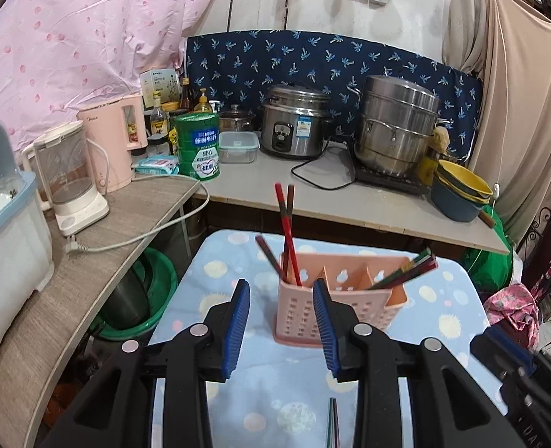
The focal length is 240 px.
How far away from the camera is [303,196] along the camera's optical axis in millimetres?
640

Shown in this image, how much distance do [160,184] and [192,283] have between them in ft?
1.015

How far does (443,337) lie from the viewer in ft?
1.071

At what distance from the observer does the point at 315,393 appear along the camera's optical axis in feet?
0.885

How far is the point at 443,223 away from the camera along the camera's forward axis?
2.002 ft

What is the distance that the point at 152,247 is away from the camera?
2.346 ft

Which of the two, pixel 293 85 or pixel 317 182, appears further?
pixel 293 85

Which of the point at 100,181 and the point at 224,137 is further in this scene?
the point at 224,137

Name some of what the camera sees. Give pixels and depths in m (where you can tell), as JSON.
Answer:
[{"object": "rice cooker", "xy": [294, 127], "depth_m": 0.754}, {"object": "pink perforated utensil caddy", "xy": [361, 300], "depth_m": 0.262}, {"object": "plastic bin", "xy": [4, 224]}, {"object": "green tin", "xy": [199, 147], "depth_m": 0.593}, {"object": "steel steamer pot", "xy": [395, 127], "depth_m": 0.602}]

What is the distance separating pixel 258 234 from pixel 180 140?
33.8cm

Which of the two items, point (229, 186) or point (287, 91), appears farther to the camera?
point (287, 91)

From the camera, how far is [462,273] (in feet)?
1.553

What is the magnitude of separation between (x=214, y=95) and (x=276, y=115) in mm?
497

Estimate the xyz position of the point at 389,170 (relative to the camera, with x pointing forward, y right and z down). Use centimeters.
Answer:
(70.6, 37.7, -17.7)

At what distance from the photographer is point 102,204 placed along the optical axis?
0.437 meters

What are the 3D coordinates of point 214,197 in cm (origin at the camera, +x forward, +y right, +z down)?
(60.6, -16.2, -7.1)

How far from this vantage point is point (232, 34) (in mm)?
807
